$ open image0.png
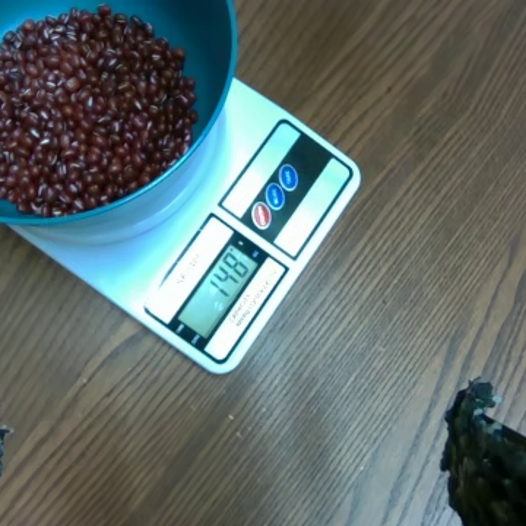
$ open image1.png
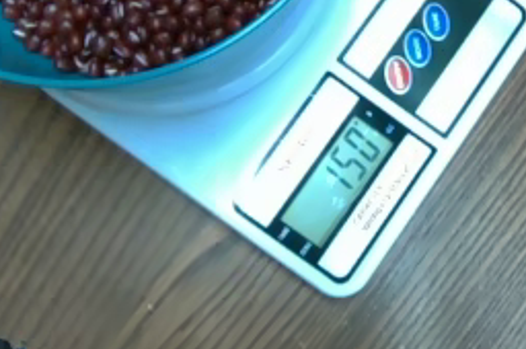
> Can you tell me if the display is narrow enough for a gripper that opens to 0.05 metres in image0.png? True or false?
true
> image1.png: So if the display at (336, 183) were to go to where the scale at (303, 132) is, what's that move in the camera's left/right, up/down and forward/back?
left: 0.013 metres / up: 0.021 metres / forward: 0.000 metres
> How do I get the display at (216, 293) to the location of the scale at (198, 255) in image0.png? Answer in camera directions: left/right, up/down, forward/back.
left: 0.011 metres / up: 0.021 metres / forward: 0.001 metres
